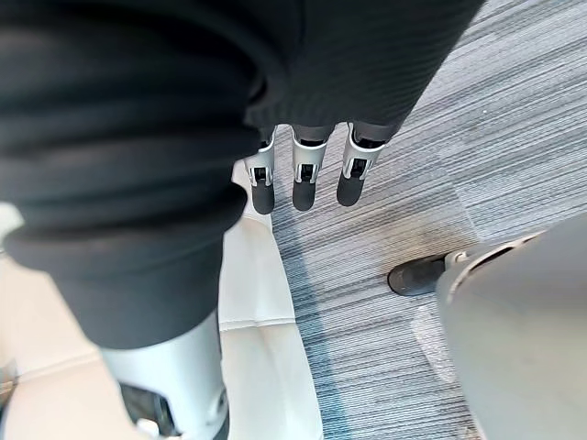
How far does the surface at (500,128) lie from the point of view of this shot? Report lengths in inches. 21.8 inches
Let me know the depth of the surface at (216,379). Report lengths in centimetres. 7.1 centimetres
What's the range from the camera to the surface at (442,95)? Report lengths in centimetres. 60.5 centimetres
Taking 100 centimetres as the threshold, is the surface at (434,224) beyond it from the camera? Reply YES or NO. NO
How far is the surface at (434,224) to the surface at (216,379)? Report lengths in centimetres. 59.2 centimetres
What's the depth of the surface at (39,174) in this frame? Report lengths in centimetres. 3.9 centimetres
